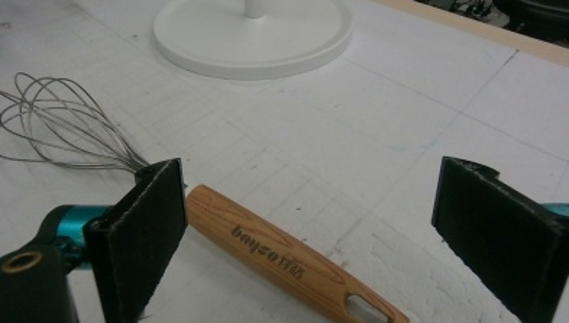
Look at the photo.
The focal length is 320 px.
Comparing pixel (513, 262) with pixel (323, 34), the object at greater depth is pixel (323, 34).
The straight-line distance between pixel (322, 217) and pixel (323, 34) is 19.7 centimetres.
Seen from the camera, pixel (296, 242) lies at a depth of 14.7 centimetres.
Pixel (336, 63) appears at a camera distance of 28.4 centimetres.
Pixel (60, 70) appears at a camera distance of 28.0 centimetres.
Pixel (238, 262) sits 15.5 centimetres from the camera.
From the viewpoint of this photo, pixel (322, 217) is 17.3 centimetres away.
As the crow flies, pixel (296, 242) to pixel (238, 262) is 3.2 centimetres.
